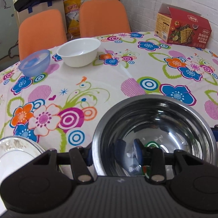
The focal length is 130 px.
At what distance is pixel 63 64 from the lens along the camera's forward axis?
0.318 metres

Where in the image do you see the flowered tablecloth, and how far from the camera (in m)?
(118, 80), 0.263 m

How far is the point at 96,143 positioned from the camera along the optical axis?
11.5 centimetres

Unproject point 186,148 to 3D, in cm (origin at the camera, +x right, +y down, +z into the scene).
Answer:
(10.1, 5.3, 13.6)

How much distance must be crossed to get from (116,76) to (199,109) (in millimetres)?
194

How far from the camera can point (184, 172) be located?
0.055 meters

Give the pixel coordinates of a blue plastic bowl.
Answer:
(34, 62)

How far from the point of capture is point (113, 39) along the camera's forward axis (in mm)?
411

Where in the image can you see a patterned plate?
(9, 159)

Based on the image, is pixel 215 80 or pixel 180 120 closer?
pixel 180 120

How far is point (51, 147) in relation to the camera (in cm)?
17.6

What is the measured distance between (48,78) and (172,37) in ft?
1.470

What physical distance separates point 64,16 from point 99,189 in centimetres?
119.1

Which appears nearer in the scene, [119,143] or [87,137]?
[119,143]

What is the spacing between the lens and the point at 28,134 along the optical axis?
19.1 centimetres

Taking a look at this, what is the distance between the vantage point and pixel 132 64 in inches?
11.90

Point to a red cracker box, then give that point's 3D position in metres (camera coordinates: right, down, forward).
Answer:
[185, 33], at (0.290, -0.302, 0.357)

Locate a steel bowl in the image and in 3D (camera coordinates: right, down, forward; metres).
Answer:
(168, 120), at (0.079, 0.016, 0.153)

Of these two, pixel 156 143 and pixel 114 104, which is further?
pixel 114 104

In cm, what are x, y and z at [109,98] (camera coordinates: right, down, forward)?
(0.0, -2.0, 23.3)

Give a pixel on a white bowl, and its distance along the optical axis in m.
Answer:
[79,50], 0.332 m

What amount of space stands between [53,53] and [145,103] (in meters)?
0.376

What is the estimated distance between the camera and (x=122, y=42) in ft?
1.294
